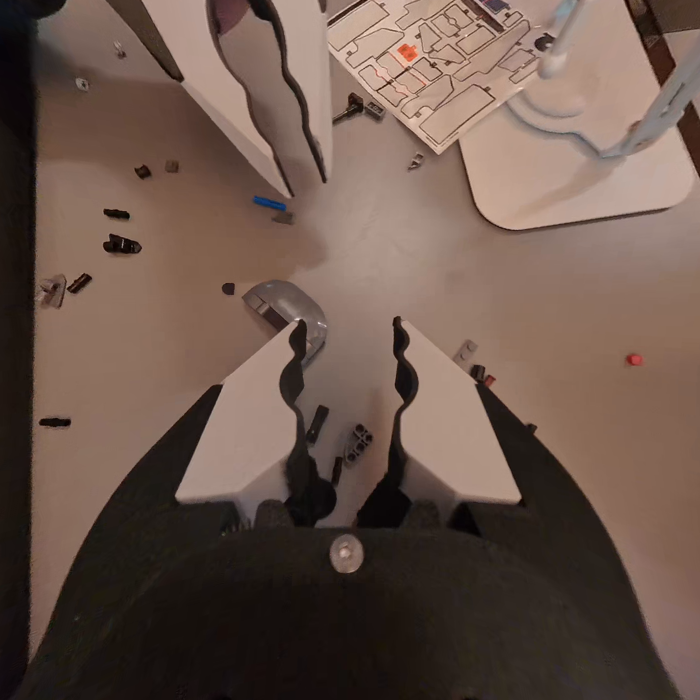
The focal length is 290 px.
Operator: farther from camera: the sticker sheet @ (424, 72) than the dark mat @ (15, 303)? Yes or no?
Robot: Yes.
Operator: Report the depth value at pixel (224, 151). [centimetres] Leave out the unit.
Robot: 23.0
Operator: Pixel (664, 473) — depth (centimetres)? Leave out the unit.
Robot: 18.9
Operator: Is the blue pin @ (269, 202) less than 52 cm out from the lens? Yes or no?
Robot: Yes.
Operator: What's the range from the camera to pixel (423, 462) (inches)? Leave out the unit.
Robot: 2.7
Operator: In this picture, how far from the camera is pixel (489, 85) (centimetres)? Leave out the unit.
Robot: 22.8
